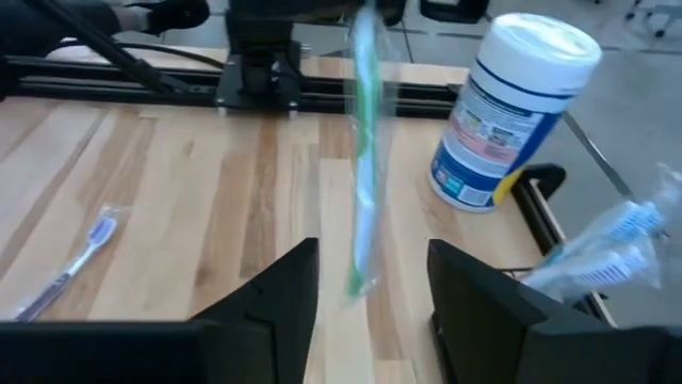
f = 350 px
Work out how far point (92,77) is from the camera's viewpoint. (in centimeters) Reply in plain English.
From where the picture was taken, point (92,77) is about 54.0 centimeters away.
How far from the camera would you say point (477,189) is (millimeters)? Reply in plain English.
Point (477,189) appears at a camera distance of 422 millimeters.
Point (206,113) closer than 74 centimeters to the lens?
yes
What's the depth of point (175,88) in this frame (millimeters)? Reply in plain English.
The depth of point (175,88) is 522 millimeters.
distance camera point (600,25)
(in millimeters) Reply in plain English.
The distance from the camera to point (600,25) is 3394 millimeters.
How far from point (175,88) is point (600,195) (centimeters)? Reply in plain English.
Straight-line distance, point (600,195) to point (175,88): 206.5 centimeters.
